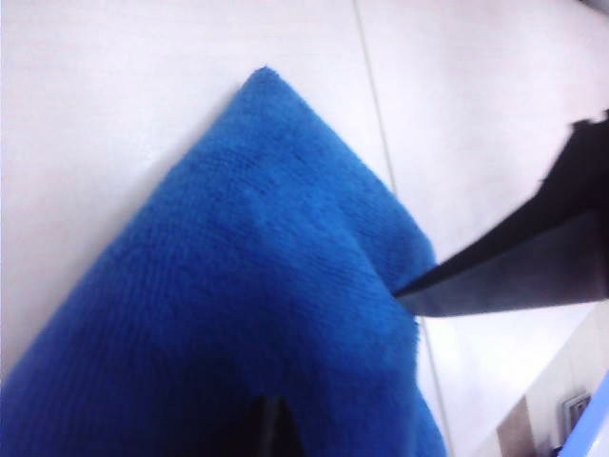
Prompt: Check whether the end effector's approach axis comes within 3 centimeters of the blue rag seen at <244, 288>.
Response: yes

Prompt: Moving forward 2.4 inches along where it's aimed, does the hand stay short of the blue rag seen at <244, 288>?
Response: no

